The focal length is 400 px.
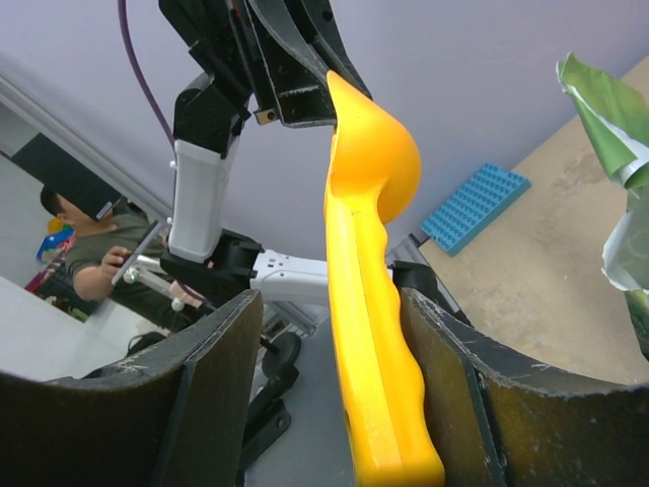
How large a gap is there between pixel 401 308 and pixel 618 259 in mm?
214

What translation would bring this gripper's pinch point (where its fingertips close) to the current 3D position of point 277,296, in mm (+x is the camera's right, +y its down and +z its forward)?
(-76, 48, 414)

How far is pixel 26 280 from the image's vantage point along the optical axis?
2688 millimetres

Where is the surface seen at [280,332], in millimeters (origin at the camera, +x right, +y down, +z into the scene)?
(-129, 205, 990)

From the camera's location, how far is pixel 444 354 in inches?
3.51

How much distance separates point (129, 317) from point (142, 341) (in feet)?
1.205

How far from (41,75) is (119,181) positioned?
0.630 feet

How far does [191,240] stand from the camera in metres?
0.509

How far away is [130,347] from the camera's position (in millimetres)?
2693

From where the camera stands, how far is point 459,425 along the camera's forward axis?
0.079 metres

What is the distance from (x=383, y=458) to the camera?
3.66 inches

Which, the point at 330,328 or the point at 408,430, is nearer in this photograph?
the point at 408,430

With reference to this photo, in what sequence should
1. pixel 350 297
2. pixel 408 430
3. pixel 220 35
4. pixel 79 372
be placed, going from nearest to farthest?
pixel 408 430
pixel 350 297
pixel 220 35
pixel 79 372

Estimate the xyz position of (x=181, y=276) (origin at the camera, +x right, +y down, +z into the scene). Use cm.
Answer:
(-20.4, 3.6, 53.5)

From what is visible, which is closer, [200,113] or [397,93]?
[200,113]

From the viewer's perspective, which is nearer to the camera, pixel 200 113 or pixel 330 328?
pixel 200 113

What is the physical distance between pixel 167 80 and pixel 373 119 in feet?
1.967

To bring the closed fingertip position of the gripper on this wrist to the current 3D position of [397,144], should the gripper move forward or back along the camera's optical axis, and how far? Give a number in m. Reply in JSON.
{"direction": "forward", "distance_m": 0.025}

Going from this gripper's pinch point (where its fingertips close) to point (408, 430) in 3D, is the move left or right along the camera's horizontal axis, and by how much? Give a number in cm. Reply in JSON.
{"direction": "right", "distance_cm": 2.0}

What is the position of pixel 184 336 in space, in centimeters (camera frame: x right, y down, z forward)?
(-3.6, 2.1, 9.7)

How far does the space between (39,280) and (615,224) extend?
3160 mm

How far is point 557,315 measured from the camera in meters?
0.522

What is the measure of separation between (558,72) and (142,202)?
659mm

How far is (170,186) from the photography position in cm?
72.9

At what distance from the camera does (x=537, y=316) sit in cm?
54.1

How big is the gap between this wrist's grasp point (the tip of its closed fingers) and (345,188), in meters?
0.046

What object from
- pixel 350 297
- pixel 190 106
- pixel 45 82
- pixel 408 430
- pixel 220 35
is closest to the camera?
pixel 408 430
